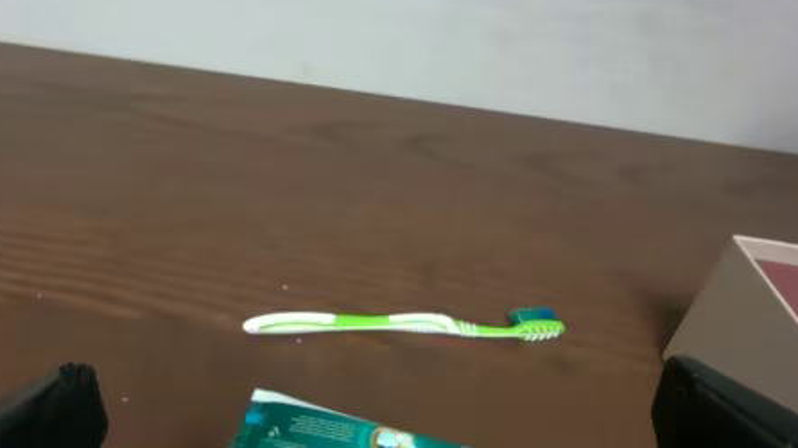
how much sideways and how much vertical for the gripper to target the teal toothpaste tube located at (298, 432)
Roughly is fine.
3cm left and 14cm down.
Distance from the jaw tips to the teal toothpaste tube located at (298, 432) along the approach axis? Roughly is fine.
About 11cm.
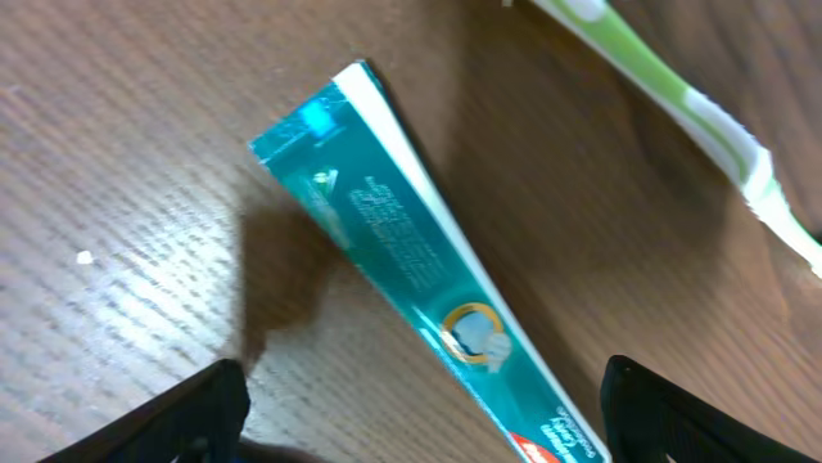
how much sideways and how much vertical for the gripper to target the teal toothpaste tube located at (335, 152)
Roughly is fine.
2cm left and 5cm up.
Distance from the jaw tips to the green toothbrush located at (707, 124) along the approach axis? Roughly is fine.
About 4cm.
